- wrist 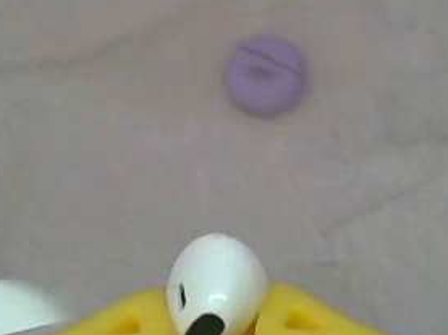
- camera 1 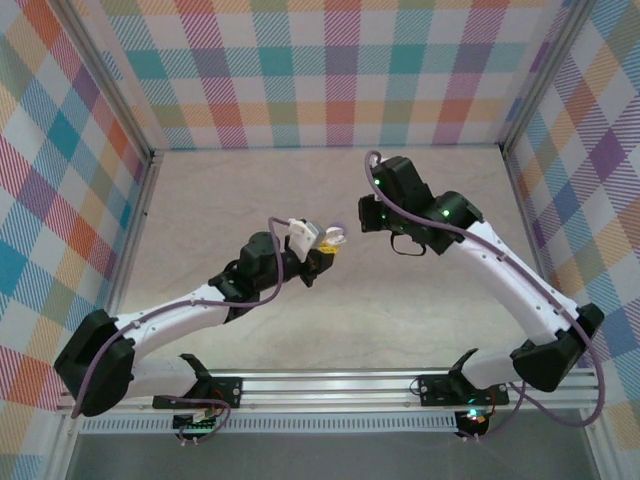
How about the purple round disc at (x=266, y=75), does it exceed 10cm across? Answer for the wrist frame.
No.
